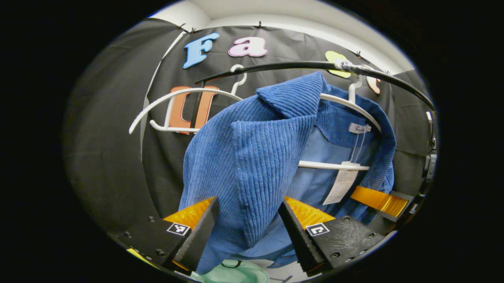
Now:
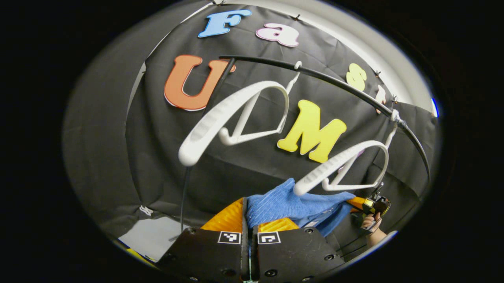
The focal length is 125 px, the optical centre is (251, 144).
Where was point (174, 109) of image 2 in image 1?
[178, 135]
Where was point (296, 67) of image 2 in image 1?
[233, 71]
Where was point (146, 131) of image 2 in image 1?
[159, 155]
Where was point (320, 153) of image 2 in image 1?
hidden
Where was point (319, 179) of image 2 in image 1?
moved
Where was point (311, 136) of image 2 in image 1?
hidden
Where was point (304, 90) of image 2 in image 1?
hidden
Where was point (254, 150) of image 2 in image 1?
hidden
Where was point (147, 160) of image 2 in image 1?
[164, 182]
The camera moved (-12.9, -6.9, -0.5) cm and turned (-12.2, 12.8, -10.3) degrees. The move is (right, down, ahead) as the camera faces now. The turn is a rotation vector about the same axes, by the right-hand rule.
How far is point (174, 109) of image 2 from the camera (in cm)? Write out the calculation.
In image 1: (178, 135)
Lens distortion: too large to triangulate
Estimated depth: about 43.6 cm
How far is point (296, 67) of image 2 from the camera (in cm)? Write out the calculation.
In image 1: (233, 71)
Lens distortion: too large to triangulate
Estimated depth: about 17.9 cm
